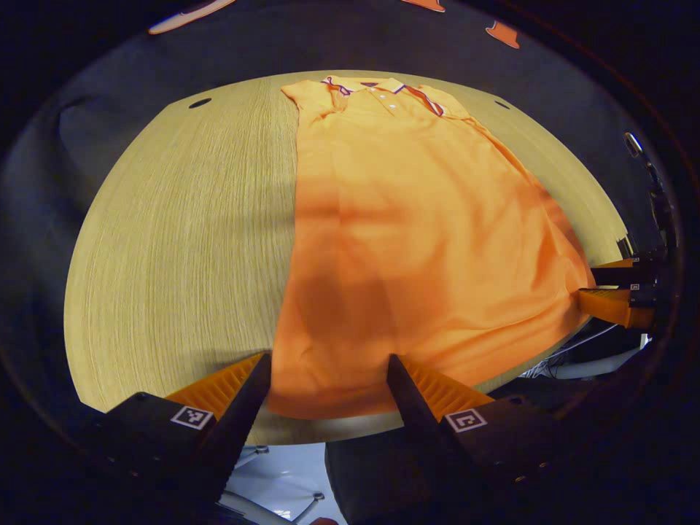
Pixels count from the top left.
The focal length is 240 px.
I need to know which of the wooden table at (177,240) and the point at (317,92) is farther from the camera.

point at (317,92)

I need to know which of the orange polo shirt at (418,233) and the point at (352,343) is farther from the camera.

orange polo shirt at (418,233)

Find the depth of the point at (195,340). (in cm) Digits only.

14

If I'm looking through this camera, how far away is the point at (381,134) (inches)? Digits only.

9

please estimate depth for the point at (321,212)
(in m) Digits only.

0.19

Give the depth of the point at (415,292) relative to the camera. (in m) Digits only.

0.16

